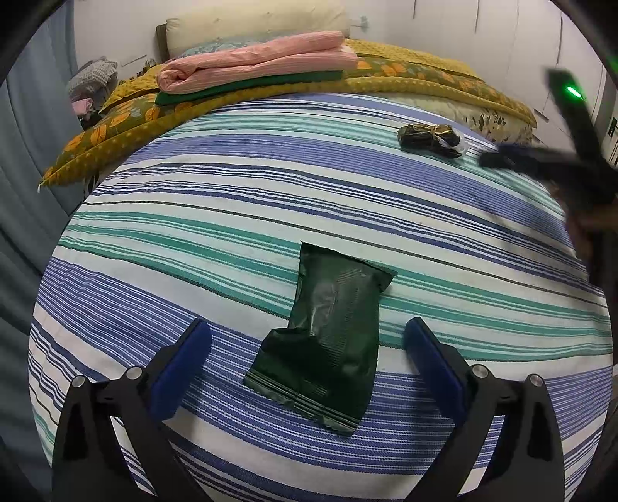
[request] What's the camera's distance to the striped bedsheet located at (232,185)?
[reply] It's about 18.3 cm away.
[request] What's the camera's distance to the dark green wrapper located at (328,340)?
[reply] It's about 9.8 cm away.
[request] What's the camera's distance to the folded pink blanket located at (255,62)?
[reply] It's about 26.7 cm away.
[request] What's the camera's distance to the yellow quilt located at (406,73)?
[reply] It's about 39.5 cm away.
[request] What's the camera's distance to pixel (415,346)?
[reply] It's about 9.7 cm away.
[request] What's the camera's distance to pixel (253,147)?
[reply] It's about 22.1 cm away.
